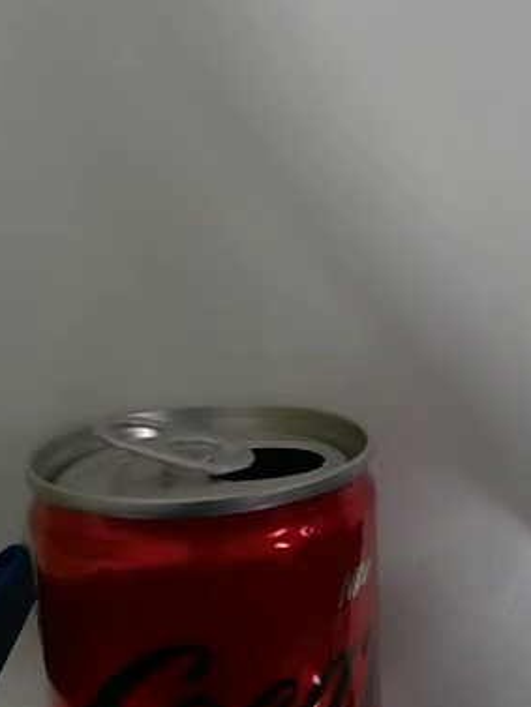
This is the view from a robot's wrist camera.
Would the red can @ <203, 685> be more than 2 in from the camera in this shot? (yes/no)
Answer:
Yes
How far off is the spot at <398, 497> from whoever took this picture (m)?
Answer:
0.15 m or so.
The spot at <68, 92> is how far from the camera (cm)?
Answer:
13 cm from the camera.
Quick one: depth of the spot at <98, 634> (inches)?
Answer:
Its depth is about 4 in.
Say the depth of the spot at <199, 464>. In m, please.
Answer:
Looks like 0.11 m.
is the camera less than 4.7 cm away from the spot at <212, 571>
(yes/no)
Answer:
No
